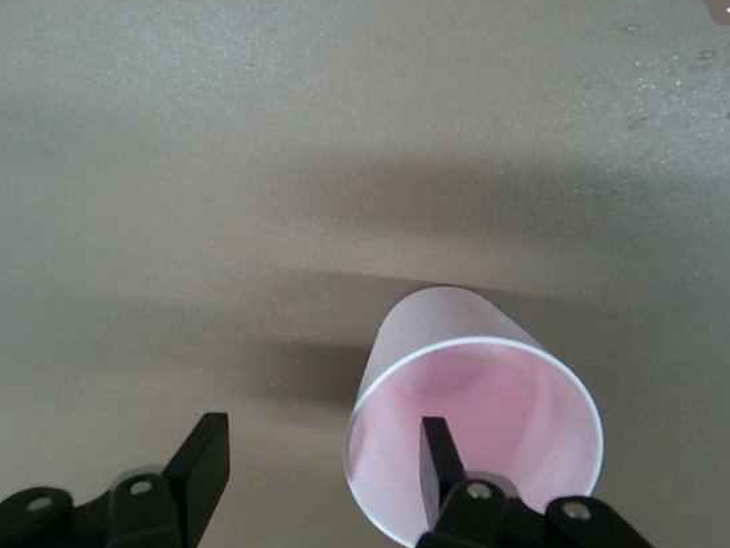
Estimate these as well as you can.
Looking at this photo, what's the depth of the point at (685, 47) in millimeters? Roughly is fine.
Around 199 millimeters.

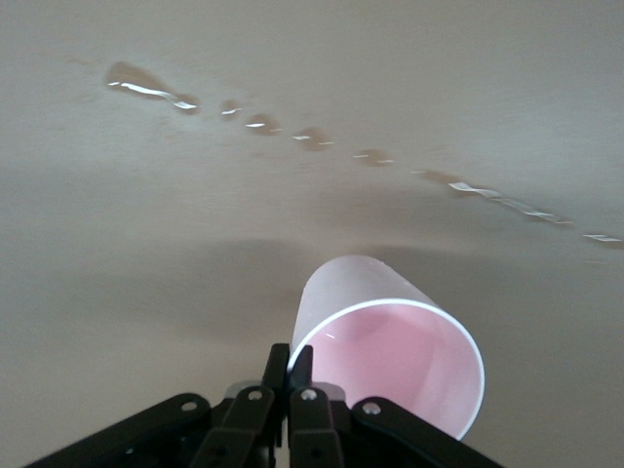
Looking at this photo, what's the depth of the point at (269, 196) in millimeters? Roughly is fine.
Around 285 millimeters.

